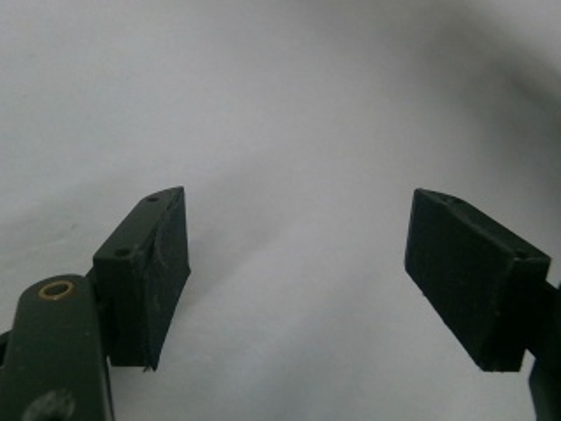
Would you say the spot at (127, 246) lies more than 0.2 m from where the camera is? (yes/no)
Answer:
No.
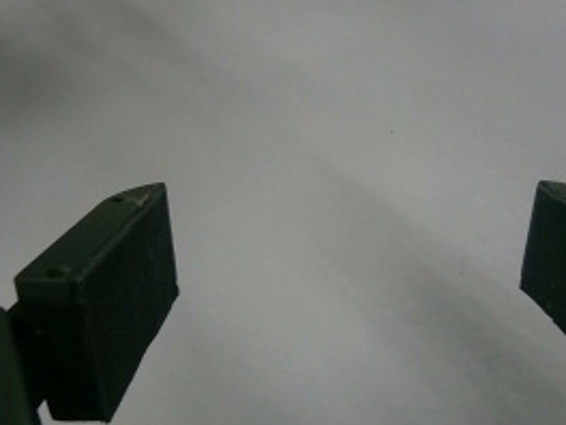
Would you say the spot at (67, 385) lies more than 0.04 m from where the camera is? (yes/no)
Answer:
Yes.
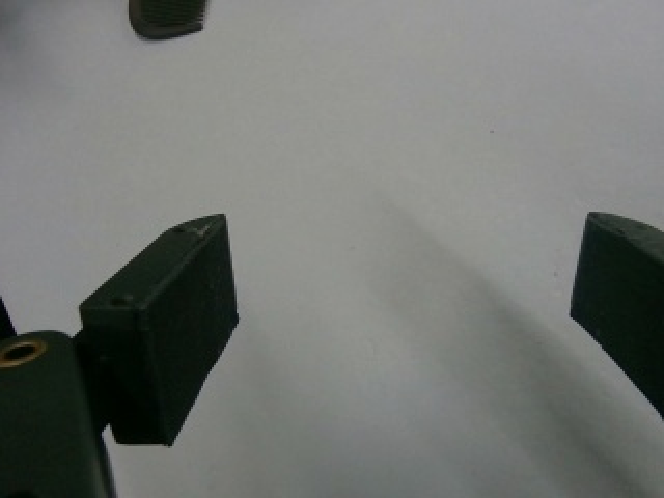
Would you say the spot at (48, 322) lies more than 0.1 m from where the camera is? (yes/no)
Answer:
Yes.
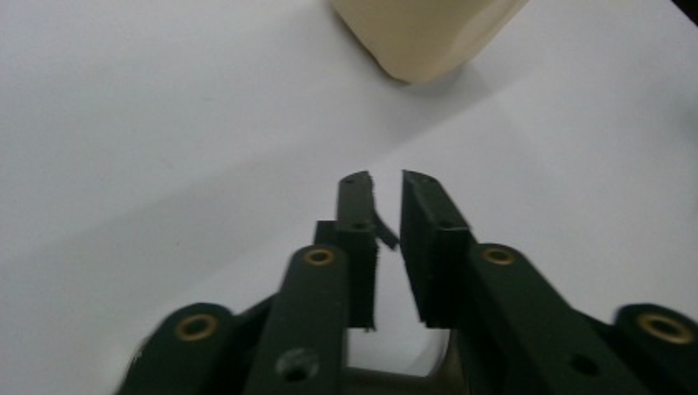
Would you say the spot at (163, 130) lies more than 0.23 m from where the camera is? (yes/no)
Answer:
No.
